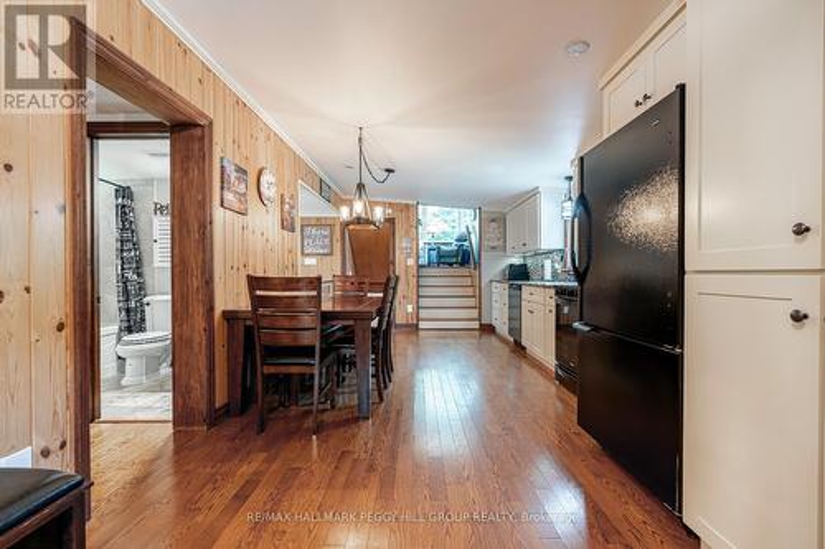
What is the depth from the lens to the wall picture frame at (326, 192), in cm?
583.0
